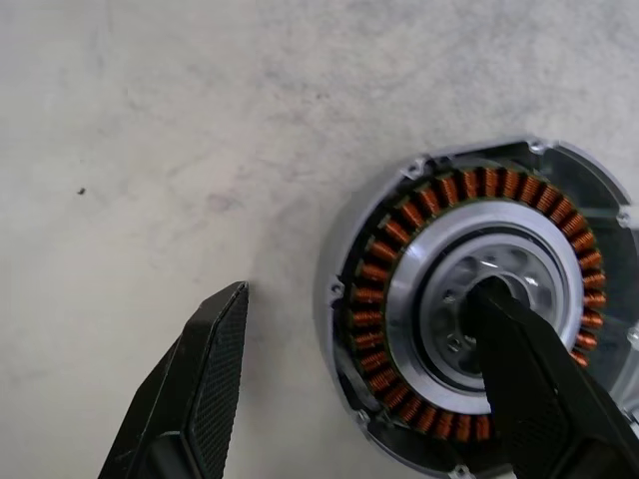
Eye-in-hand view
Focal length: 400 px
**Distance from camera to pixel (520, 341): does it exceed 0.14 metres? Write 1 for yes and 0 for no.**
0

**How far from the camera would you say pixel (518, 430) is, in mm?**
75 millimetres

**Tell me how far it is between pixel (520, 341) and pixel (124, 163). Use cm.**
10.1 centimetres

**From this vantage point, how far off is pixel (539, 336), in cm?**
7.4 centimetres

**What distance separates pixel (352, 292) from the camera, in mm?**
96 millimetres

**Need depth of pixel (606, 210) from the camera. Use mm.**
107 millimetres

